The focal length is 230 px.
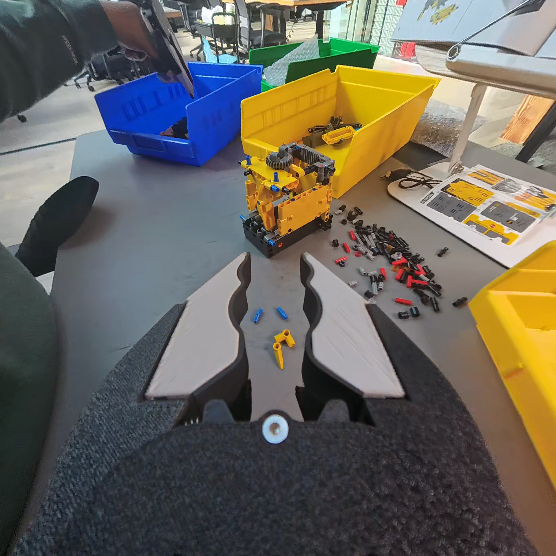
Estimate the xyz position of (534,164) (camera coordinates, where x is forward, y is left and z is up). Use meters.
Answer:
(1.671, -1.839, 0.814)

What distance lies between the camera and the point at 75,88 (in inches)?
132.53

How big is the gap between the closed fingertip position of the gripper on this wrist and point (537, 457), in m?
0.236

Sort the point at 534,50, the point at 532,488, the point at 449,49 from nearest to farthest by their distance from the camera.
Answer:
the point at 532,488 < the point at 534,50 < the point at 449,49

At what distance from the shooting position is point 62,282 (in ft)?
0.953

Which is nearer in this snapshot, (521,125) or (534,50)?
(534,50)

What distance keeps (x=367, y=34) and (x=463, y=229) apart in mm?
6133

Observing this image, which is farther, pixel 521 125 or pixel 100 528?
pixel 521 125

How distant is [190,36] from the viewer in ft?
14.834

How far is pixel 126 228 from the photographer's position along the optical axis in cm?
35.2

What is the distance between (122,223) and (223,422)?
39.5 cm

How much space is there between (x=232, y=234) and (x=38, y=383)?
24.6cm

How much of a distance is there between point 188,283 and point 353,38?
636.9cm

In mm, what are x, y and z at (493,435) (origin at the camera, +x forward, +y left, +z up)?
(177, -163, -120)

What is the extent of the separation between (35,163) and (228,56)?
6.365 feet

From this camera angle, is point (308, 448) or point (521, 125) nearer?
point (308, 448)

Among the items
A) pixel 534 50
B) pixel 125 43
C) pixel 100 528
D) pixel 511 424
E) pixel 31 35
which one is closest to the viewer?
pixel 100 528

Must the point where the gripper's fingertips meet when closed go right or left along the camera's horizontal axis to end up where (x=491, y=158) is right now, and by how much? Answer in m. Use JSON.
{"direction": "right", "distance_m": 0.396}

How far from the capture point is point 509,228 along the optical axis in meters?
0.301

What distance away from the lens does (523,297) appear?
19.4 cm

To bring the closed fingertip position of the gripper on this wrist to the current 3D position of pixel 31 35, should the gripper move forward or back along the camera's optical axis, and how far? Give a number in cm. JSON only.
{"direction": "forward", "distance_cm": 18.7}

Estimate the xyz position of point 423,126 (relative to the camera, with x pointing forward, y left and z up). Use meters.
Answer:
(0.458, -0.286, 0.297)

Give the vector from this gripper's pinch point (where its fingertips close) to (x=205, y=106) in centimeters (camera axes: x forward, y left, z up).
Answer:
(25.4, 12.6, 28.5)

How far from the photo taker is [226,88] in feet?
1.443

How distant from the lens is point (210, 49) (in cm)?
209.2

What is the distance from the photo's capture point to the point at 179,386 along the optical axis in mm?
64

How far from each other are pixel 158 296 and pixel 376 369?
0.862ft
